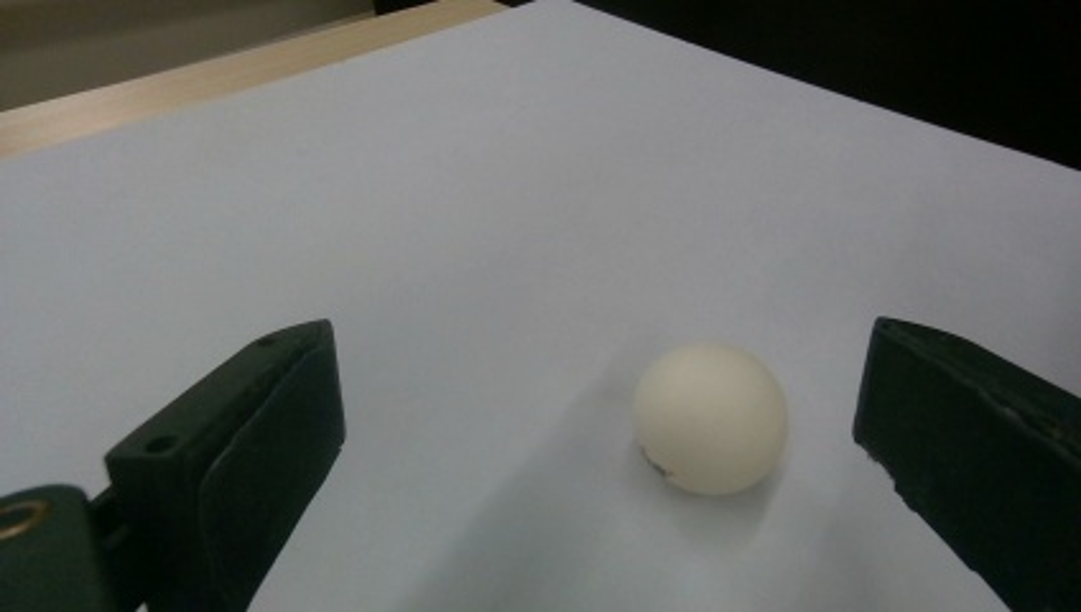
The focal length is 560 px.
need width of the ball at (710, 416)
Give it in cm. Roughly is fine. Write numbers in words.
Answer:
Four centimetres.
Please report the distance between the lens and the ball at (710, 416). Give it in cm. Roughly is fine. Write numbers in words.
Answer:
Thirteen centimetres.
